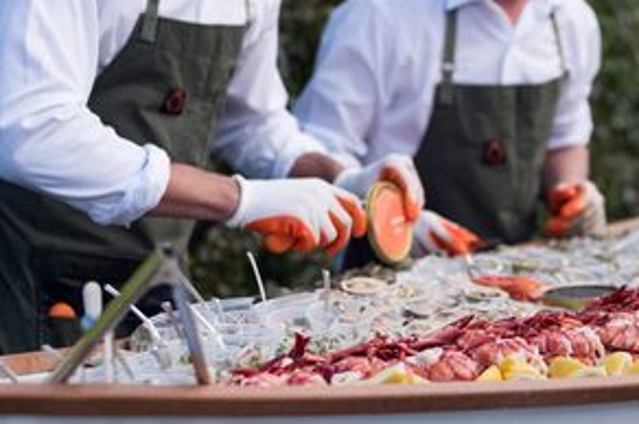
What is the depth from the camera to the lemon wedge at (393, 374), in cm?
272.6
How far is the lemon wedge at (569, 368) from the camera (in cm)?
287.9
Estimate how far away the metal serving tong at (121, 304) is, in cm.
241.8
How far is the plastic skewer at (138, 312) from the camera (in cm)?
295.4
